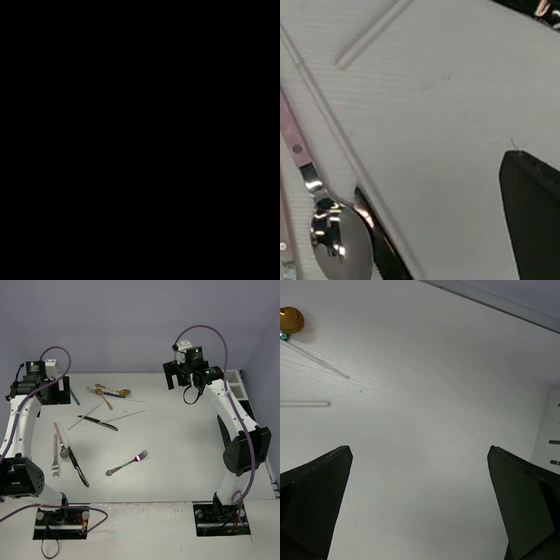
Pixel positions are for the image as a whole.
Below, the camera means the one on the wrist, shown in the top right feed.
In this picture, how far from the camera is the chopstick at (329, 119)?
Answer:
Roughly 0.362m.
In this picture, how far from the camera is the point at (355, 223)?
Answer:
Roughly 0.374m.
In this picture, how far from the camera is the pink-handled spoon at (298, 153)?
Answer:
Roughly 0.358m.
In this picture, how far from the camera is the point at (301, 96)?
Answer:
Roughly 0.358m.
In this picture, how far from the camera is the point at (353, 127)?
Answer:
Roughly 0.367m.
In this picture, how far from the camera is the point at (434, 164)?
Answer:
Roughly 0.379m.
